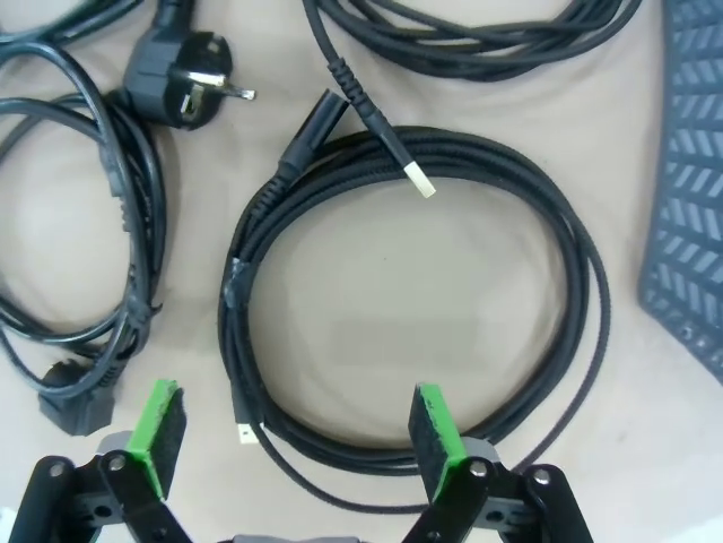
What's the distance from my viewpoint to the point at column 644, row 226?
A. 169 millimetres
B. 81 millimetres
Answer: A
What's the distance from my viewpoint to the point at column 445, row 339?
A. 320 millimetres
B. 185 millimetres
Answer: B
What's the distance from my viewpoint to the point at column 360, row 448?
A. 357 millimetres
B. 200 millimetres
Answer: B
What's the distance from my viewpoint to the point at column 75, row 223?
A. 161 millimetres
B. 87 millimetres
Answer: A
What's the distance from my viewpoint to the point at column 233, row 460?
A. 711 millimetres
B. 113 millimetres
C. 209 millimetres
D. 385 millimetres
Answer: C
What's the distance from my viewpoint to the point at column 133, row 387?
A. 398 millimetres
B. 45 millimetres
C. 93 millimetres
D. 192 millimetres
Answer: D
